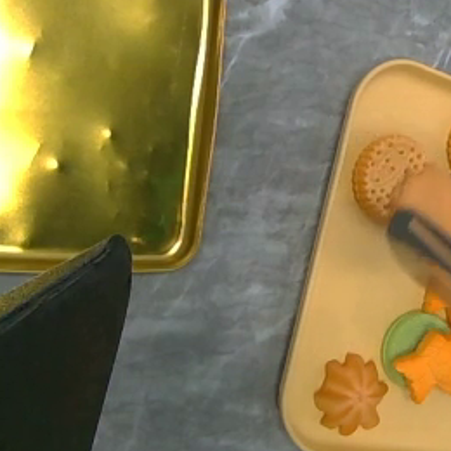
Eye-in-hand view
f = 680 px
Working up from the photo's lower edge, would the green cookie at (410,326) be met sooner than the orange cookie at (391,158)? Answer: yes
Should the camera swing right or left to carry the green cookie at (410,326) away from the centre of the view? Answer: left
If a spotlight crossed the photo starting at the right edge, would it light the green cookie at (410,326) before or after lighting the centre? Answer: before
